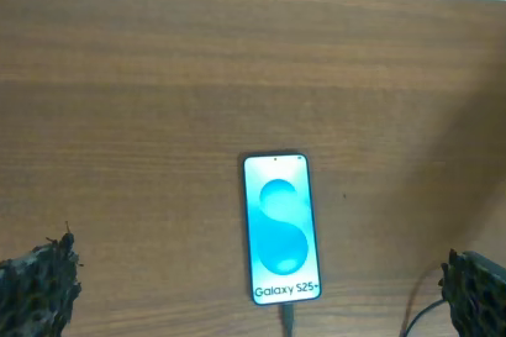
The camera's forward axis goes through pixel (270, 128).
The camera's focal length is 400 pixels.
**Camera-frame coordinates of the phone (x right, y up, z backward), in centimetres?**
(0.9, -6.7, -45.3)

